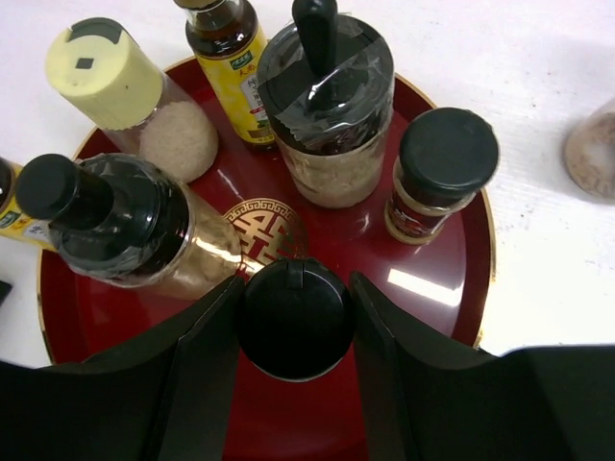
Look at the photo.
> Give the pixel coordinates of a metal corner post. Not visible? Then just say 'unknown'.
unknown
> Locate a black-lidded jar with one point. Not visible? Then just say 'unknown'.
(327, 106)
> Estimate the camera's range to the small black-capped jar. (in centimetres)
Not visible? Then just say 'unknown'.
Roughly 15.5 cm from the viewpoint.
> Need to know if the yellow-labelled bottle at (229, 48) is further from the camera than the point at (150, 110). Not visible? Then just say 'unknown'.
no
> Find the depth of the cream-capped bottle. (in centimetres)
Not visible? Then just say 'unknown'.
Around 18.5 cm.
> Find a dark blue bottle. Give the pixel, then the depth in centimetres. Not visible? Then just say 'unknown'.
unknown
